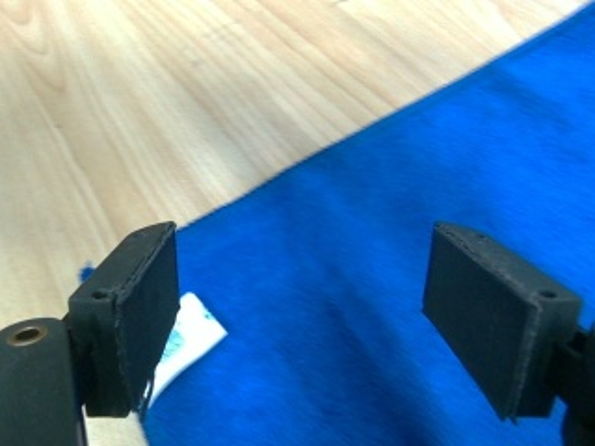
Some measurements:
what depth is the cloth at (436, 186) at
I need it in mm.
Estimated at 176 millimeters.
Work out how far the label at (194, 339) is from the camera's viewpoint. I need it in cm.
I'd estimate 13.9 centimeters.
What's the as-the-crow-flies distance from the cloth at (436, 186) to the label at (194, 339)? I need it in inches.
Somewhere around 4.6 inches.
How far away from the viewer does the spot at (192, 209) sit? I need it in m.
It's 0.173 meters away.
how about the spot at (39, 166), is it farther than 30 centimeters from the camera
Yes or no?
No
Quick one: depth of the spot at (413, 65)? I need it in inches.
8.6 inches or so.
